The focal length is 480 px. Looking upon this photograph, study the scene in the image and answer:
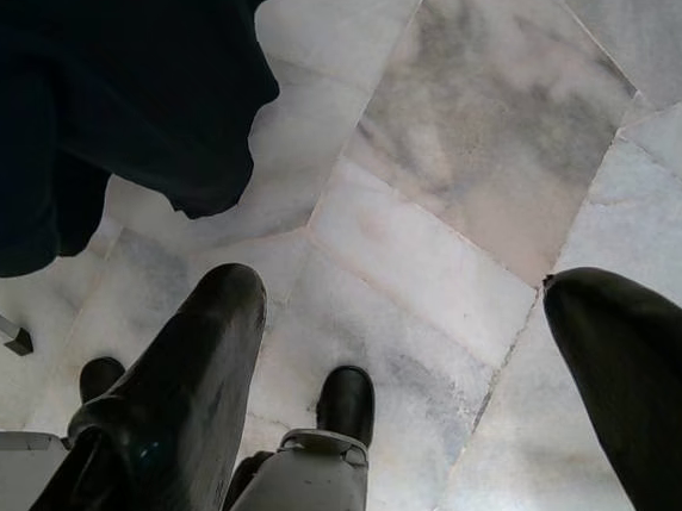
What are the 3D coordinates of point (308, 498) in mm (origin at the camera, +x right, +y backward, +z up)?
(-17, -246, -124)

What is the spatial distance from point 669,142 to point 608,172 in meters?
0.086

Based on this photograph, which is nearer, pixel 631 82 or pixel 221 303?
pixel 221 303

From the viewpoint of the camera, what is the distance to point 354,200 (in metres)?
0.637

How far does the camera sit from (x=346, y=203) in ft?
2.090

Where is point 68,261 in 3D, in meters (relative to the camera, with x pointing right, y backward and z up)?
(-0.374, -0.647, -0.008)

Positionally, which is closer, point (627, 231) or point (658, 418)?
point (658, 418)

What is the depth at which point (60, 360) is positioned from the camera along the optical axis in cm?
63.3

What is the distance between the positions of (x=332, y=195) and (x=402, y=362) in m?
0.236

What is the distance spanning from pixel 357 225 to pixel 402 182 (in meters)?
0.083

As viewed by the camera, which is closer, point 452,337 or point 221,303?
point 221,303

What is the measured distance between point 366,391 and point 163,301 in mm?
292

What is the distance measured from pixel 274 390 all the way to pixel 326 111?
378 mm

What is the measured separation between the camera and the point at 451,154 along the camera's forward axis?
63.5 centimetres

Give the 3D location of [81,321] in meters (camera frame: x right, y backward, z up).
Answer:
(-0.350, -0.637, -0.088)

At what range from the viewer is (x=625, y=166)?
62.0 cm

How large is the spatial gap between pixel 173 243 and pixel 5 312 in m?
0.253

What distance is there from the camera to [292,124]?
2.129 feet

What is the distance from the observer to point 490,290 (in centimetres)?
61.9

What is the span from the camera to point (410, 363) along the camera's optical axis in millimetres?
616

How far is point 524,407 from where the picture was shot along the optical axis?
60.4 centimetres
